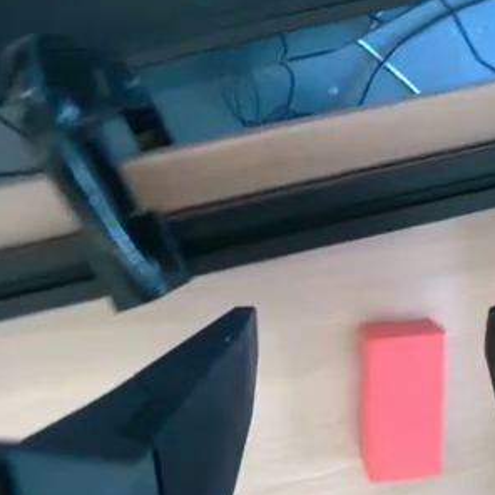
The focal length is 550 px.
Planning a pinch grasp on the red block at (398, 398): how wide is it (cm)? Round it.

Maybe 3 centimetres.

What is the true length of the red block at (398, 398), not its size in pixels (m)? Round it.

Roughly 0.06 metres at its longest.

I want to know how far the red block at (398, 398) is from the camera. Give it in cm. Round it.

Close to 19 centimetres.

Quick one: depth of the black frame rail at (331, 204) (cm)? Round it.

It's roughly 17 centimetres from the lens.

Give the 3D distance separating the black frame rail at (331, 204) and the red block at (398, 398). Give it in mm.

Roughly 75 millimetres in a straight line.

